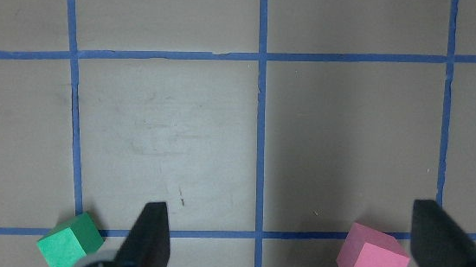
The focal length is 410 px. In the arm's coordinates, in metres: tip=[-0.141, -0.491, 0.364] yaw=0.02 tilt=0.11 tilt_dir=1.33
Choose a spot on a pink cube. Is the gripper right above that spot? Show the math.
Pink cube: at (371, 259)
Where the gripper would land: (268, 112)
Error right in the image: about 0.118 m
Error up in the image: about -0.171 m
Image right, in the arm's axes = (cos(yaw), sin(yaw)) = (cos(0.02), sin(0.02)) = (1.000, 0.020)
Image up, in the arm's axes = (-sin(yaw), cos(yaw)) = (-0.020, 1.000)
Move = error right * image right + error up * image up = 0.118 * (1.000, 0.020) + (-0.171) * (-0.020, 1.000) = (0.121, -0.169) m
Target = tip + move = (-0.141, -0.491) + (0.121, -0.169) = (-0.020, -0.660) m
Distance to move = sqrt(0.121^2 + (-0.169)^2) = 0.208 m
Lined up (within 0.02 m)? 0.208 >= 0.02, so no
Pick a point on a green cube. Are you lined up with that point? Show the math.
Green cube: at (75, 238)
Where the gripper would land: (268, 112)
Error right in the image: about -0.235 m
Error up in the image: about -0.140 m
Image right, in the arm's axes = (cos(yaw), sin(yaw)) = (cos(0.02), sin(0.02)) = (1.000, 0.020)
Image up, in the arm's axes = (-sin(yaw), cos(yaw)) = (-0.020, 1.000)
Move = error right * image right + error up * image up = -0.235 * (1.000, 0.020) + (-0.140) * (-0.020, 1.000) = (-0.232, -0.145) m
Target = tip + move = (-0.141, -0.491) + (-0.232, -0.145) = (-0.373, -0.636) m
Distance to move = sqrt((-0.232)^2 + (-0.145)^2) = 0.274 m
Lined up (within 0.02 m)? 0.274 >= 0.02, so no
